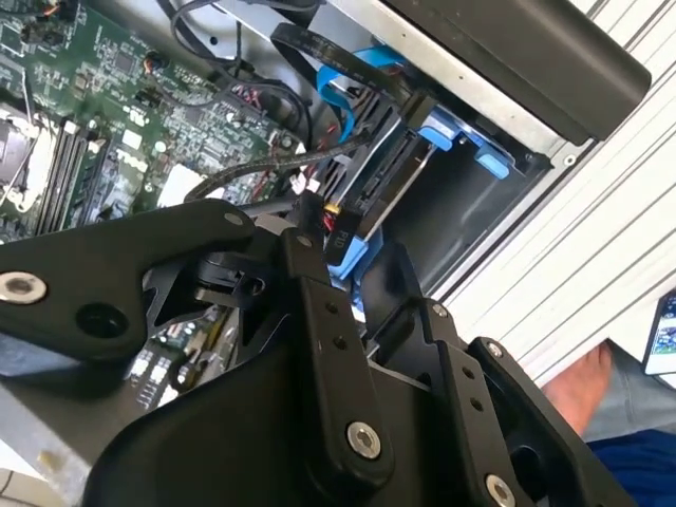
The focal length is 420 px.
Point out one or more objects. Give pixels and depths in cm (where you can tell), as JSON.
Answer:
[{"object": "black wire plug", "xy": [338, 239]}, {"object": "disk", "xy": [393, 170], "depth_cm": 20.6}]

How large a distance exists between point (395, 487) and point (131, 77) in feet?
1.116

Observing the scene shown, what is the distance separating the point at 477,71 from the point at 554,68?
0.097 ft

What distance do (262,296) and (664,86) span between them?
363 mm

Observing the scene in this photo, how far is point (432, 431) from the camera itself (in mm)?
85

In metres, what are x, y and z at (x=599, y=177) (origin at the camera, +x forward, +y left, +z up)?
(0.355, -0.225, 0.063)

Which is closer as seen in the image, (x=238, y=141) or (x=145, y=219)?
(x=145, y=219)

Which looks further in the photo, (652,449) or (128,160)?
(652,449)

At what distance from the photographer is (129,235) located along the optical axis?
8.6cm

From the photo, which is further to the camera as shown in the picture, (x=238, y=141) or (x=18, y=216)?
(x=18, y=216)

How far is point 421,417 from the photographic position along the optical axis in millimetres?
87

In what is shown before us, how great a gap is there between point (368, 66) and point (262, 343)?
0.358ft

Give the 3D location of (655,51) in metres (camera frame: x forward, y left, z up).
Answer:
(0.301, -0.232, 0.146)

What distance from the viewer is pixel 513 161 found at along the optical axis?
0.196 metres

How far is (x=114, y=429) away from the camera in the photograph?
65 millimetres

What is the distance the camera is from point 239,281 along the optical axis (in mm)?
111

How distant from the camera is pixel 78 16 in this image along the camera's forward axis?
29.4cm

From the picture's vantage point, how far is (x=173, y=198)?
1.171ft
